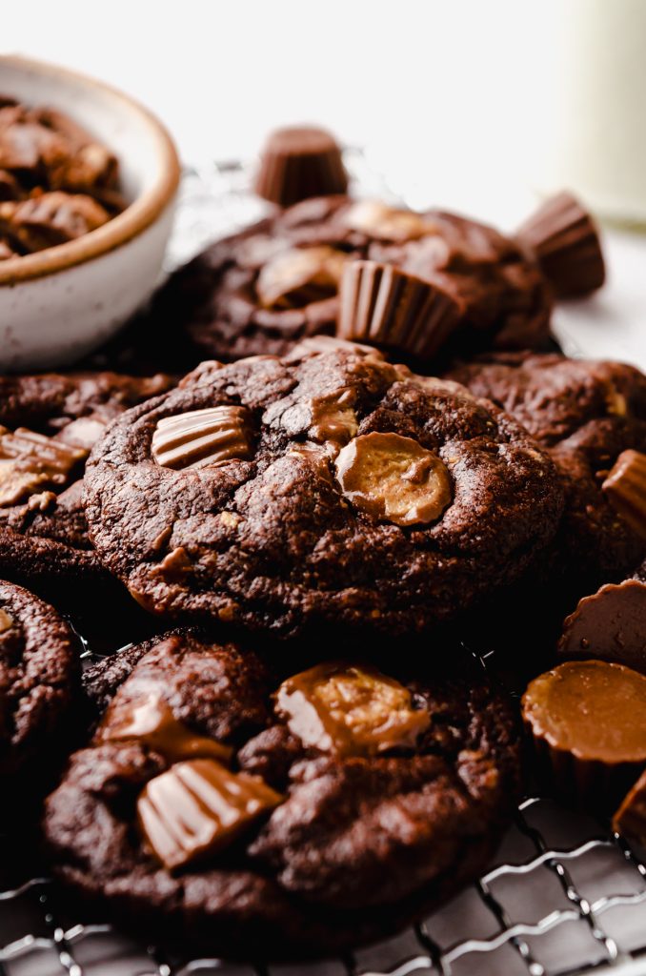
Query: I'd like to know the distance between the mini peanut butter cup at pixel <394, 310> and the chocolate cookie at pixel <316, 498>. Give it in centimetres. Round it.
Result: 6 centimetres.
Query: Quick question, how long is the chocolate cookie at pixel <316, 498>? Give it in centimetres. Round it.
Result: 8 centimetres.
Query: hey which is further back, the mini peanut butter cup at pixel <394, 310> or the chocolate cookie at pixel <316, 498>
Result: The mini peanut butter cup.
